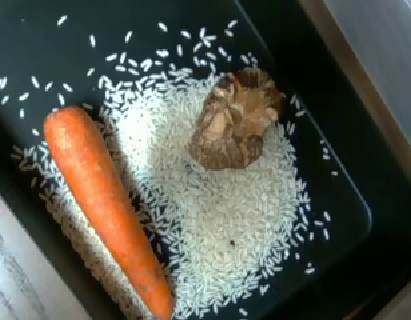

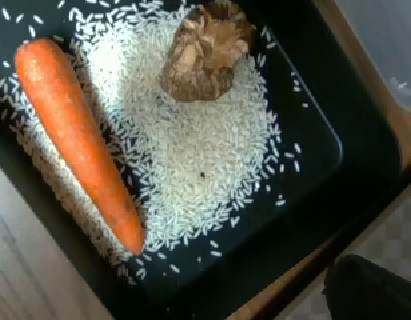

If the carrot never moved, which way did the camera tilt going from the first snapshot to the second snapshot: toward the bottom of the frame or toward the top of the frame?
toward the bottom of the frame

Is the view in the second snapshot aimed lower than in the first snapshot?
yes

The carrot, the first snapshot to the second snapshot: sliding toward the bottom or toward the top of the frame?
toward the top

